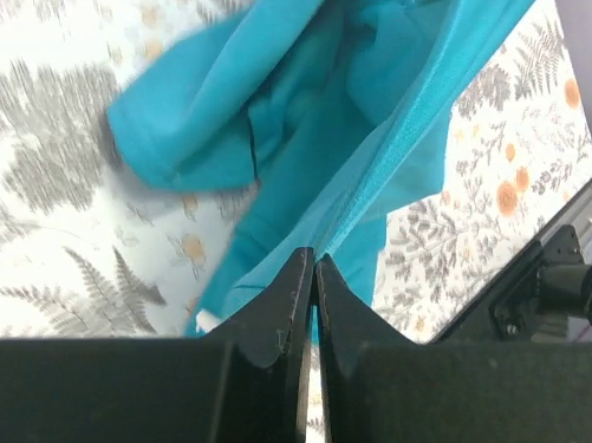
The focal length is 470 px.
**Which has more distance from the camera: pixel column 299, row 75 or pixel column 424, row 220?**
Pixel column 424, row 220

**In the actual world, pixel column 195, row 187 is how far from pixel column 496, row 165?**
About 35.6 centimetres

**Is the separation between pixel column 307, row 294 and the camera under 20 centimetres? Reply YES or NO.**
YES

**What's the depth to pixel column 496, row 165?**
About 51.0 centimetres

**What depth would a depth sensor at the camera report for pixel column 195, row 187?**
About 31.2 centimetres

